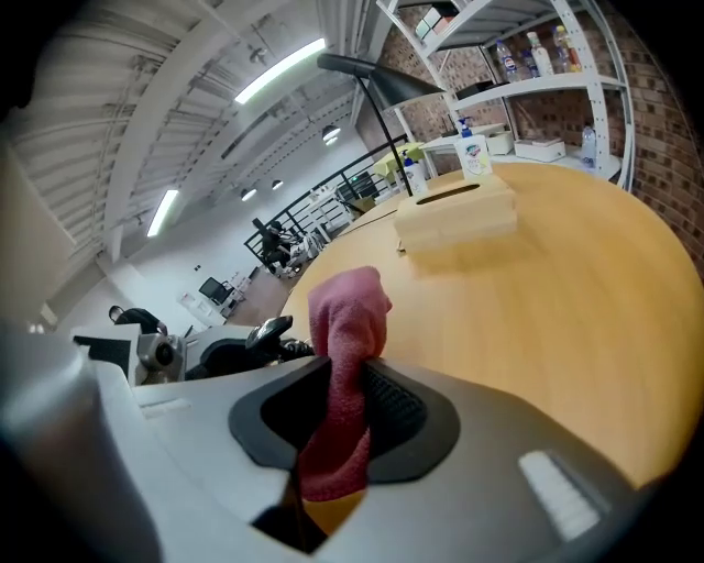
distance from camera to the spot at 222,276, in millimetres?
3558 mm.
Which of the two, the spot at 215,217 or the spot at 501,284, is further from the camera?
The spot at 215,217.
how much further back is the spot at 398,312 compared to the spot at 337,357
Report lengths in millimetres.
162 mm.
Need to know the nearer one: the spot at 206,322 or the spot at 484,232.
The spot at 484,232.
